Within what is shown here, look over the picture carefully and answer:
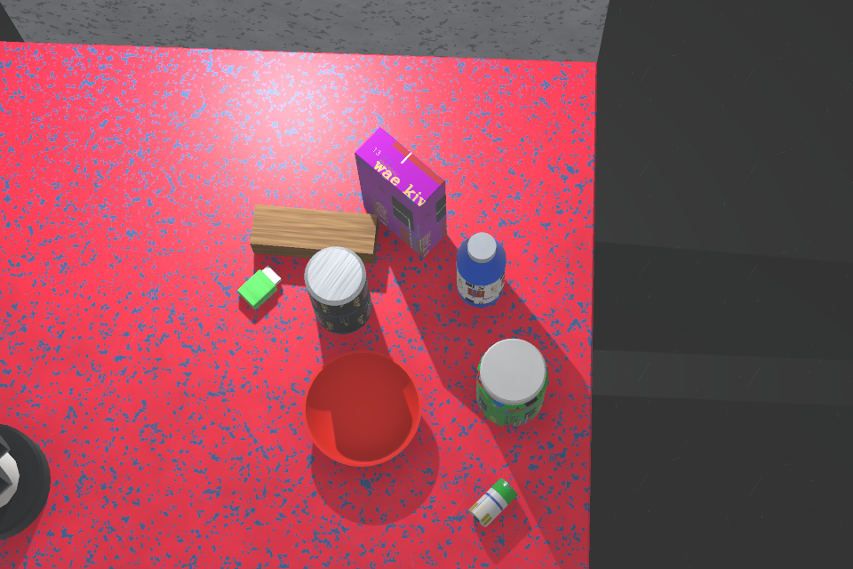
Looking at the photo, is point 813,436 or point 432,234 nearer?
point 432,234

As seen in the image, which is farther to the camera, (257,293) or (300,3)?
(300,3)

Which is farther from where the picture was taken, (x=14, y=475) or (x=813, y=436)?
(x=813, y=436)

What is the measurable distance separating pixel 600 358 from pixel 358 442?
39.48 inches

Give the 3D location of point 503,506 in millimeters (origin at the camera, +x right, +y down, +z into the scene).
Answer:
(83, 239, 1596)

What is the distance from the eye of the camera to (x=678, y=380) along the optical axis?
2.550 meters

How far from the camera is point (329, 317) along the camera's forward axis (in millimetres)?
1615

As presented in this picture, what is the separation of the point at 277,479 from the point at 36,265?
1.250 feet

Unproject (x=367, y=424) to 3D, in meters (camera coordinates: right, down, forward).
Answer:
(-0.066, 0.155, 1.642)

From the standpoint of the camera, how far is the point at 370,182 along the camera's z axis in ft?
5.294

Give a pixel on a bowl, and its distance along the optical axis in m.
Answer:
[362,408], 1.647 m

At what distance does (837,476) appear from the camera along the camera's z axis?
2.494m

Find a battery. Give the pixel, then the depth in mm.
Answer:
[493, 502], 1591 mm

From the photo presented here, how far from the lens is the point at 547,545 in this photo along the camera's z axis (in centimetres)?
160.2

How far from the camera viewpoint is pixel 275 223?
168.2 cm

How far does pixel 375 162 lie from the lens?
156.1 centimetres

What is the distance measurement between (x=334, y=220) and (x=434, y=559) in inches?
15.60

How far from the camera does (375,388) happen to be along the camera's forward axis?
5.426 ft

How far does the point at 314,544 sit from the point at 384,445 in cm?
13.1
